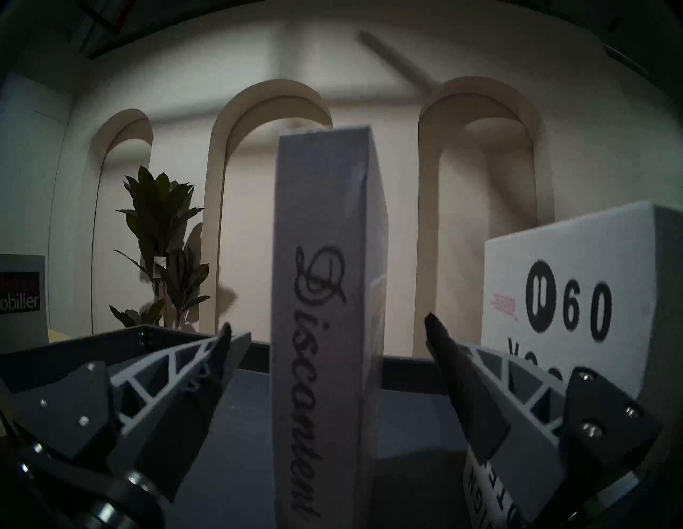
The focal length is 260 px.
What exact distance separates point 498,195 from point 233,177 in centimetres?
175.2

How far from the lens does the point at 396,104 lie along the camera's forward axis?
142.6 cm

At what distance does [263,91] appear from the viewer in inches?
63.62

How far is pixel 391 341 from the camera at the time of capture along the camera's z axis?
55.51 inches

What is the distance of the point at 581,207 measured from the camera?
50.10 inches

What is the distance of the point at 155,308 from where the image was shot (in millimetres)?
1348

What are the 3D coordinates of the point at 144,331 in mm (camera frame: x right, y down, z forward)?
(-406, 138, 498)

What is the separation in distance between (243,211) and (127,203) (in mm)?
1046

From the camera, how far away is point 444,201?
1570mm

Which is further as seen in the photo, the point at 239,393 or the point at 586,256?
the point at 239,393

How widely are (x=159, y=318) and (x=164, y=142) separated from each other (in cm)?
118.3

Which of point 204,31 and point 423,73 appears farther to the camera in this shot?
point 204,31

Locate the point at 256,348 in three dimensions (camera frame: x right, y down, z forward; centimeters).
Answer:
(-14.1, 14.4, 44.2)

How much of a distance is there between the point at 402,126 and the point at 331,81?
20.62 inches

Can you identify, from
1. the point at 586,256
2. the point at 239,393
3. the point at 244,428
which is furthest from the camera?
the point at 239,393

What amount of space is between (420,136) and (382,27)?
0.772 metres

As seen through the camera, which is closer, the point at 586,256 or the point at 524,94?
the point at 586,256

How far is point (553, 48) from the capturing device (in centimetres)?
128.8

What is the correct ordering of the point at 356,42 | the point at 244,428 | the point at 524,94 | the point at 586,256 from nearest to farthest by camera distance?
1. the point at 586,256
2. the point at 244,428
3. the point at 524,94
4. the point at 356,42

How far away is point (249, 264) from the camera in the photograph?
1.728 metres

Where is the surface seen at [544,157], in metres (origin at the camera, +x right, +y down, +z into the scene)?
(1.240, -0.653, 1.364)

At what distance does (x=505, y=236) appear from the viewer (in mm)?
164

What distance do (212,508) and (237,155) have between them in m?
1.950
